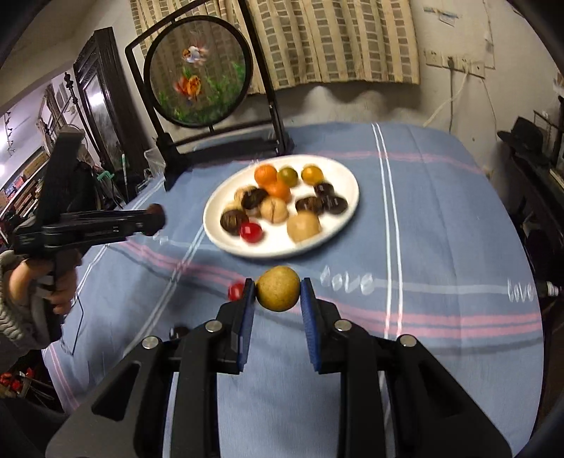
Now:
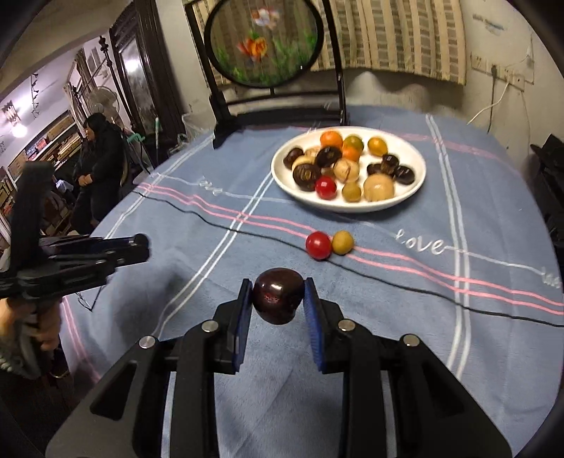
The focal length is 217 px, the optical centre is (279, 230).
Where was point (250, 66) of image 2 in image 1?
[189, 105]
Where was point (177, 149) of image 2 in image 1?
[144, 185]
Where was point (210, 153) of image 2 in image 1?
[162, 197]
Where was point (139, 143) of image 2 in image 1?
[110, 180]
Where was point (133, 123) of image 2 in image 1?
[102, 160]
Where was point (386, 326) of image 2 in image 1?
[303, 371]
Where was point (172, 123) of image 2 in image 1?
[138, 158]
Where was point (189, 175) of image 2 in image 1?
hidden
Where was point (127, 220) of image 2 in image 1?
[94, 270]
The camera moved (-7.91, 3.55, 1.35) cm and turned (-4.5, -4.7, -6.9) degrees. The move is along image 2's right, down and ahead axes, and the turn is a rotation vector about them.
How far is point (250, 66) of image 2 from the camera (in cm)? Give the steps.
Match in image 1: (189, 105)
Lens distortion: too large to triangulate
Estimated depth ≈ 42.0 cm
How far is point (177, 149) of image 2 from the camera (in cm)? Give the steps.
Match in image 1: (144, 185)
Lens distortion: too large to triangulate
Estimated depth ≈ 131.4 cm
